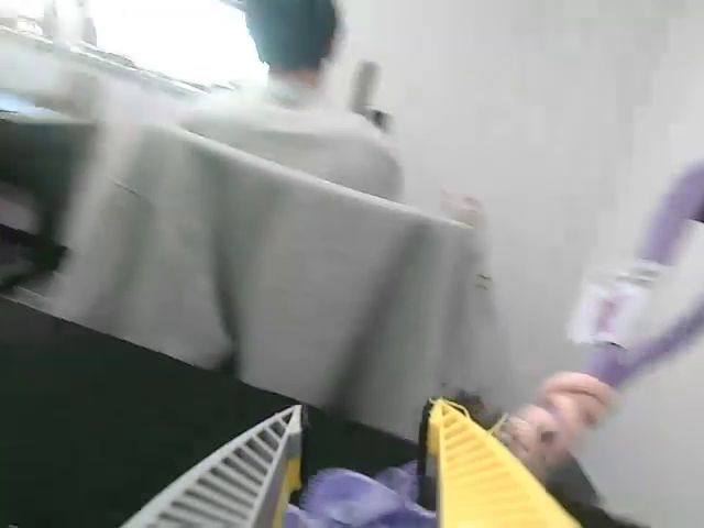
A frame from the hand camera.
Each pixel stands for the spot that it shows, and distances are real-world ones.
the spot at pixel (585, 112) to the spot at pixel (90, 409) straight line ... 177 centimeters
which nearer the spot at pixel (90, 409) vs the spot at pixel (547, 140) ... The spot at pixel (90, 409)
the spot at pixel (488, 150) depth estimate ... 186 centimeters
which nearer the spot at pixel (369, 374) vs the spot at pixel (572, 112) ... The spot at pixel (369, 374)
